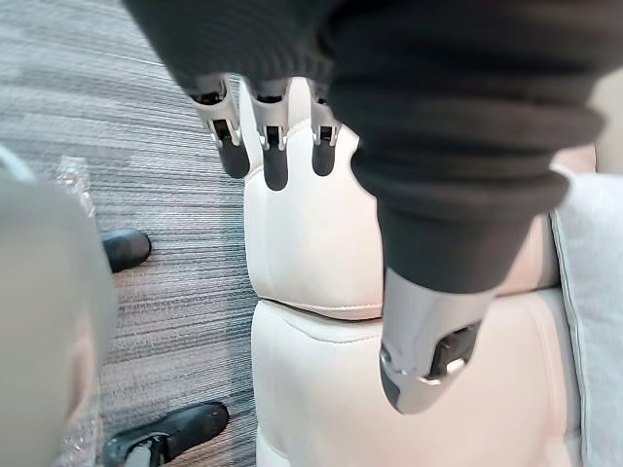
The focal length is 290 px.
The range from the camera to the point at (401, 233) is 65 millimetres.
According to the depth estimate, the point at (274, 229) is 412 millimetres from the camera.
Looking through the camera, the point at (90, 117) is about 523 millimetres away.
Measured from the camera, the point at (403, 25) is 44 millimetres away.
